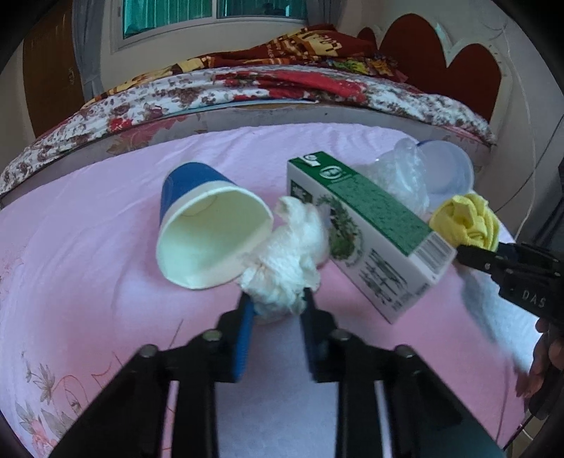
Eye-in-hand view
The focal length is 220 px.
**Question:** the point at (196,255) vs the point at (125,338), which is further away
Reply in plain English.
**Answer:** Between the point at (196,255) and the point at (125,338), the greater distance from the camera belongs to the point at (196,255).

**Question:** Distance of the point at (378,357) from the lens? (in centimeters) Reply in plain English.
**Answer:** Along the camera's viewing axis, the point at (378,357) is 6.5 centimeters out.

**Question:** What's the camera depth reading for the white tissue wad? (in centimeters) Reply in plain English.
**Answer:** The depth of the white tissue wad is 11.5 centimeters.

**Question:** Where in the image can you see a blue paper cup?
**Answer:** (208,225)

